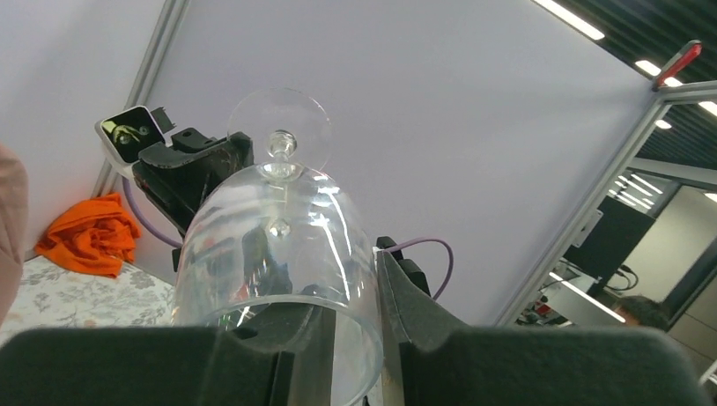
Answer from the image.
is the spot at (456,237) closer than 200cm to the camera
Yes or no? Yes
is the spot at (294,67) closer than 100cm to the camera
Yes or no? Yes
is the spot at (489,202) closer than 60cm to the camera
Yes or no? No
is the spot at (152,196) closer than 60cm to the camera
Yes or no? Yes
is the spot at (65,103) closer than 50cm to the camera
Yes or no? No
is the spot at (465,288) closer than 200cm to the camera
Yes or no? Yes
